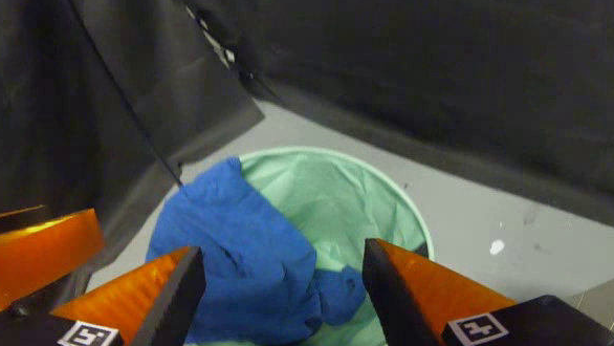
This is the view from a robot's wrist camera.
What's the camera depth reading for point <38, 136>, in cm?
63.8 centimeters
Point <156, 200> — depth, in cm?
103.1 centimeters
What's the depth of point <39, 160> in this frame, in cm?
67.9 centimeters
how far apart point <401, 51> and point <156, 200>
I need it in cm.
89.4 centimeters
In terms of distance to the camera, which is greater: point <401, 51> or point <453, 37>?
Point <401, 51>
